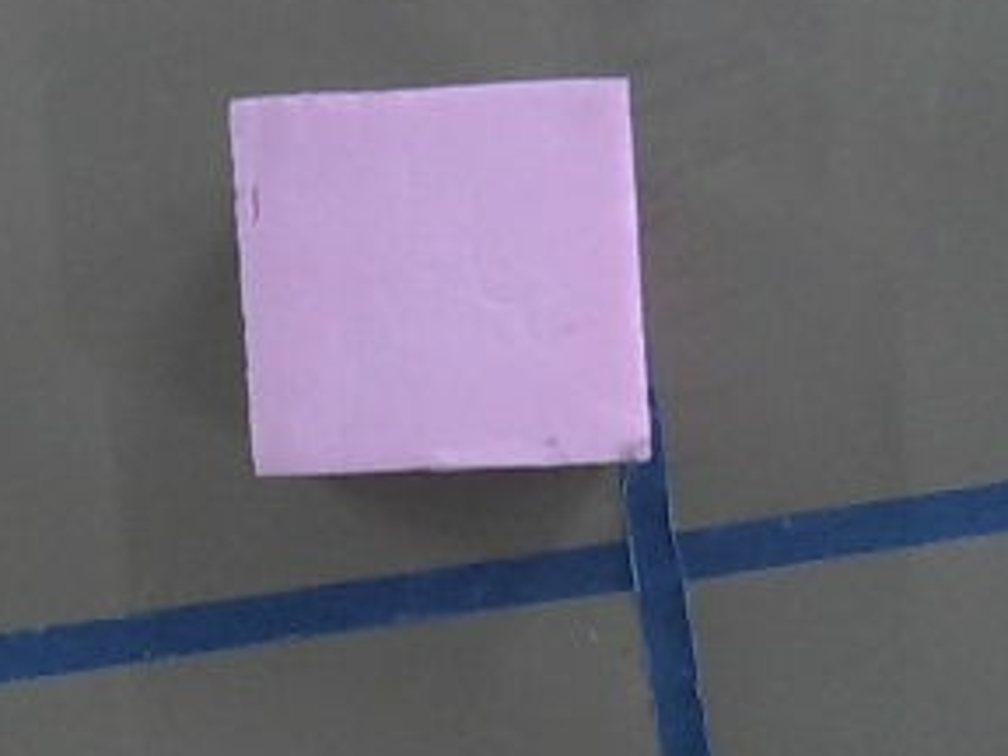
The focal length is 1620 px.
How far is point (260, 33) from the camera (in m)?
0.292
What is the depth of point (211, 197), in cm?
29.4
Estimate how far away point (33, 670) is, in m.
0.299
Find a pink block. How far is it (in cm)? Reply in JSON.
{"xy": [435, 236], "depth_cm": 23.6}
